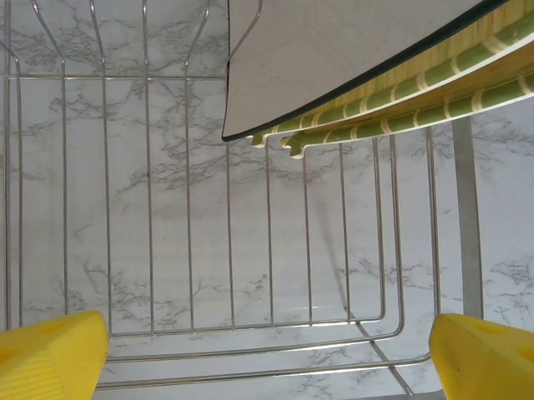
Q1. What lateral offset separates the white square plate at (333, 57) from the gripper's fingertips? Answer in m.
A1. Right: 0.030 m

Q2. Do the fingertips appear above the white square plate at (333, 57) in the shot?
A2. No

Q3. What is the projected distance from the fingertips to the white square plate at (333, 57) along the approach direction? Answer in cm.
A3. 10.2 cm

